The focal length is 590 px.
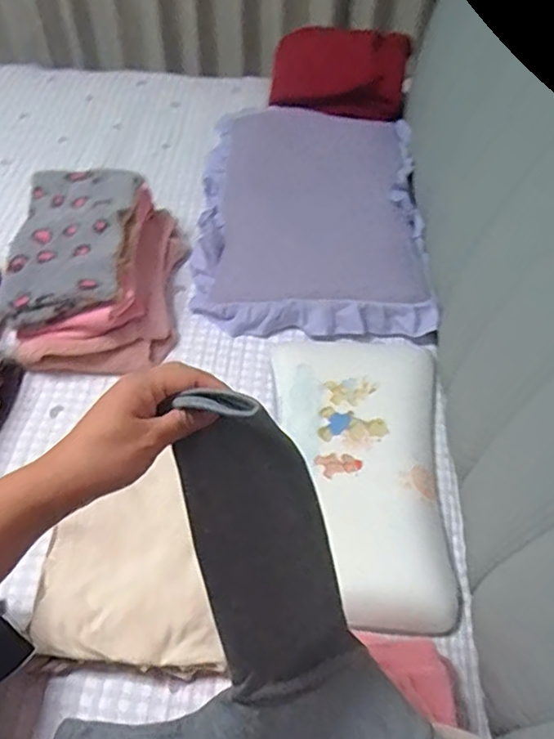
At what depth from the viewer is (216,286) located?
117.1 cm

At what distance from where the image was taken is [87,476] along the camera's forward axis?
372mm

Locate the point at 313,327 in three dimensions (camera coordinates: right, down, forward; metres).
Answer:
(0.068, -0.078, 1.105)

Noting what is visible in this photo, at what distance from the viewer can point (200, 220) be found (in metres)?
1.34

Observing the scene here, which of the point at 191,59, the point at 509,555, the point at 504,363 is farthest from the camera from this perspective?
the point at 191,59

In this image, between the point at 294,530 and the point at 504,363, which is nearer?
the point at 294,530

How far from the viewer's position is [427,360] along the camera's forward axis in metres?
1.06

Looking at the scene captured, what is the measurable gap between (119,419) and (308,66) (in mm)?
1507

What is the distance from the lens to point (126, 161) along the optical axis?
1.51 metres

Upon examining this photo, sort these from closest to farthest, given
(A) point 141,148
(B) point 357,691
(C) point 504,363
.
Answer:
(B) point 357,691, (C) point 504,363, (A) point 141,148

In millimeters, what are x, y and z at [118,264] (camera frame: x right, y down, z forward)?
(-271, -180, 1018)

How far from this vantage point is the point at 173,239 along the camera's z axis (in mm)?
1226

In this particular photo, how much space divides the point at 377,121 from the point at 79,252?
892mm

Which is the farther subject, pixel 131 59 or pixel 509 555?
pixel 131 59

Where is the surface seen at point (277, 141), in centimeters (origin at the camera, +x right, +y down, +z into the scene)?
(0.1, -55.5, 144.6)

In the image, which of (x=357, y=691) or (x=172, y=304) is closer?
(x=357, y=691)

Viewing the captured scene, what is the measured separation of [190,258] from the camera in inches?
48.27

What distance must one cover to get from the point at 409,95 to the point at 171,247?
835 millimetres

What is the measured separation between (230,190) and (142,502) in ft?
2.69

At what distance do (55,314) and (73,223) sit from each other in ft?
0.60

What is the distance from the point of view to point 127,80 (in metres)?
1.72

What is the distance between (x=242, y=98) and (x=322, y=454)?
3.808ft

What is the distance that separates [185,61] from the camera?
225.8 centimetres
